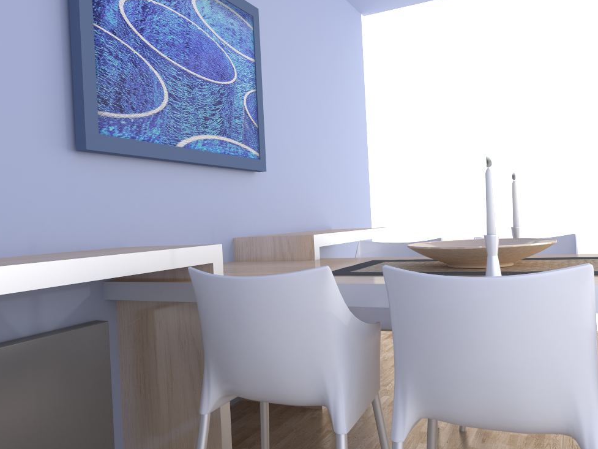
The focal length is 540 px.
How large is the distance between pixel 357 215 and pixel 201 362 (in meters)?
2.75

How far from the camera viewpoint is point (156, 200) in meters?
2.30

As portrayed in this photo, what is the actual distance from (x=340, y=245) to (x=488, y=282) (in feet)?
9.76

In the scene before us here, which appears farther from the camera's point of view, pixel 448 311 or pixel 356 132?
pixel 356 132

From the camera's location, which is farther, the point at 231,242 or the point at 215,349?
the point at 231,242

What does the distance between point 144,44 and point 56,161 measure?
2.09 feet

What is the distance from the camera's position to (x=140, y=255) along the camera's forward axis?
1.56 metres

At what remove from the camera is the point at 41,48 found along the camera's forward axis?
1823 mm

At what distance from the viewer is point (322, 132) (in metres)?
3.89

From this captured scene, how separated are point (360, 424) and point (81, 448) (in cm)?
116

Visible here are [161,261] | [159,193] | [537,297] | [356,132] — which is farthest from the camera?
[356,132]

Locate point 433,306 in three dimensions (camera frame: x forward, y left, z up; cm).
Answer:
(119, -30, -18)

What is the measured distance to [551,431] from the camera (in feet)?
3.88

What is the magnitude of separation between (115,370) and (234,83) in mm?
1495

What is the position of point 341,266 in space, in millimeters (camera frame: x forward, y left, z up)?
(2165, -171, -168)

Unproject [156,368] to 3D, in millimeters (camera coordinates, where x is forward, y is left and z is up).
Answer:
(1993, 522, -528)

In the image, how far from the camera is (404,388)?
130 centimetres

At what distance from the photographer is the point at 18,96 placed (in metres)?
1.74

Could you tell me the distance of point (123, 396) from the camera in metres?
2.07

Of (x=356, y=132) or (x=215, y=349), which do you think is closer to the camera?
(x=215, y=349)

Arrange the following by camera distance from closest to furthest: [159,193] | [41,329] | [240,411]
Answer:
[41,329] < [159,193] < [240,411]

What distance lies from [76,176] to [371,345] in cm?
119

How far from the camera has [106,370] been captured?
1.91 m
